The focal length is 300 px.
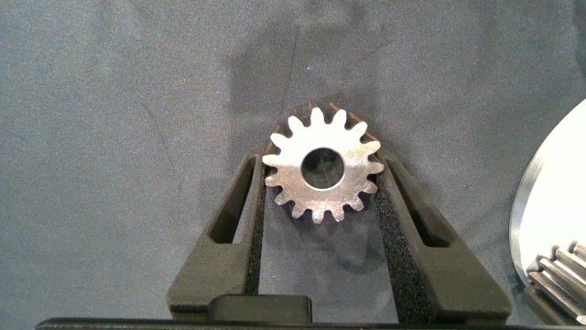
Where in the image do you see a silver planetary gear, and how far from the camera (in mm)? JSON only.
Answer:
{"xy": [322, 165], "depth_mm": 120}

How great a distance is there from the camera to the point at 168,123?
0.124 m

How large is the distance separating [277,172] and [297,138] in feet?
0.048

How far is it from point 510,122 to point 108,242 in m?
0.188

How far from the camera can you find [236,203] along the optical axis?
0.309 ft

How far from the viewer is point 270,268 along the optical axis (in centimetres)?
14.4

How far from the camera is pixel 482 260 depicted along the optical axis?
0.144 metres

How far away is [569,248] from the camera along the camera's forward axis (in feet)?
0.434

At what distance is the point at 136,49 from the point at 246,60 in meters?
0.043

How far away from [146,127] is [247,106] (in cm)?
4.4

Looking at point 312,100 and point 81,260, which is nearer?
point 312,100

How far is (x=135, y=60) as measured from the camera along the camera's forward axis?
0.117 meters

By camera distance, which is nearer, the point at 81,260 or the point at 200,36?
the point at 200,36

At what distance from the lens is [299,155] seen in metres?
0.108

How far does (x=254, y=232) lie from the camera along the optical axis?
0.269 feet

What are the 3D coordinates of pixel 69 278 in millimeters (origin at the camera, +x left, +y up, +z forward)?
(111, -56, 146)

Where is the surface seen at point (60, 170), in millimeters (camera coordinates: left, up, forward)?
(103, -3, 130)

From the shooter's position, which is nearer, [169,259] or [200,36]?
[200,36]
